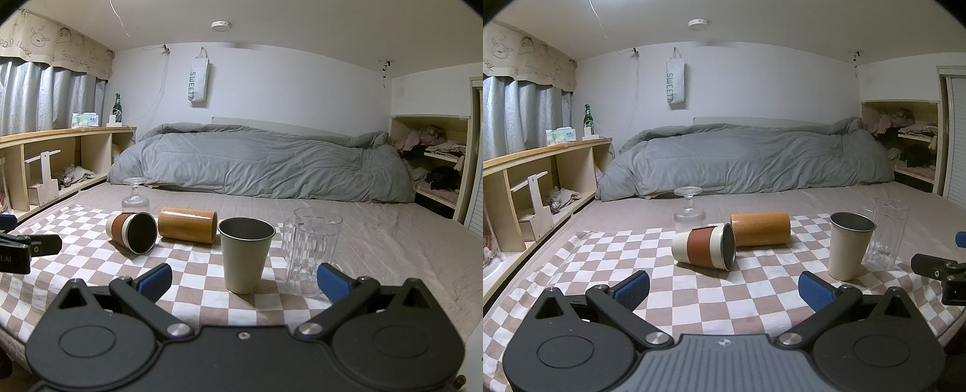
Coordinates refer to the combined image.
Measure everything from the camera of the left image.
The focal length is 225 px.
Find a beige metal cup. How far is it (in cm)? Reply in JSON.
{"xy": [245, 253], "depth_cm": 29.9}
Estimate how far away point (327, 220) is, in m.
0.32
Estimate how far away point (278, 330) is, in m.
0.06
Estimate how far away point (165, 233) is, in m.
0.46
